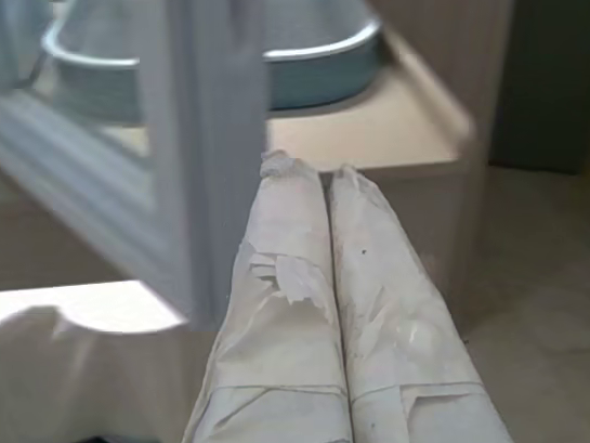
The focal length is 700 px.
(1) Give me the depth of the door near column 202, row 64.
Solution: The camera is 12.8 inches from the door near column 202, row 64.
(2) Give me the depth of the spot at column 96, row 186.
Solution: The camera is 18.0 inches from the spot at column 96, row 186.
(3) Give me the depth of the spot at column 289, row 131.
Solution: The camera is 26.3 inches from the spot at column 289, row 131.
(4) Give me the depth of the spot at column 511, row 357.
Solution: The camera is 66.1 inches from the spot at column 511, row 357.
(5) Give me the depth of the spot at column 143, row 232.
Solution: The camera is 16.5 inches from the spot at column 143, row 232.
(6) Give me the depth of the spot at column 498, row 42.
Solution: The camera is 52.1 inches from the spot at column 498, row 42.
